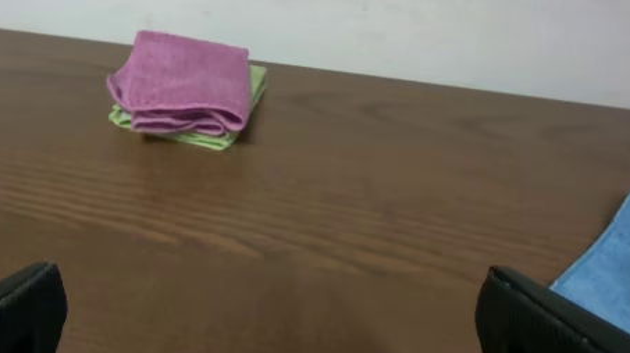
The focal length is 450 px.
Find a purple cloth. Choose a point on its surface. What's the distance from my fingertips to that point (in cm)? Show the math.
Where the fingertips would meet: pixel (263, 288), depth ≈ 9.5 cm
Purple cloth: pixel (178, 85), depth ≈ 42.2 cm
Ahead = object depth - fingertip depth = 42.2 - 9.5 = 32.7 cm
Right of the fingertips ≈ -8.3 cm
Down from the fingertips ≈ -7.4 cm
Total distance = √(ahead² + right² + down²) = √(32.7² + (-8.3)² + (-7.4)²) = 34.5 cm
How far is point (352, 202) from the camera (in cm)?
38.4
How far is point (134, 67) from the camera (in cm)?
43.4
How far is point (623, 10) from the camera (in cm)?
55.4
